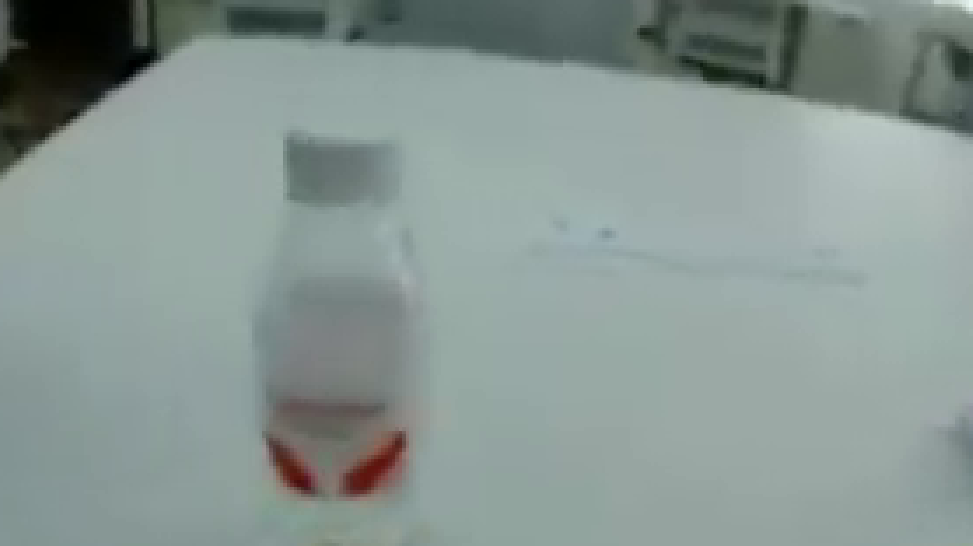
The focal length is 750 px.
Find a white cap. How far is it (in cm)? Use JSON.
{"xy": [330, 173], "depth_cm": 18.6}
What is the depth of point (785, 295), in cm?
50.7
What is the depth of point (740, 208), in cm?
64.2
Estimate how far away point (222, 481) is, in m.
0.309
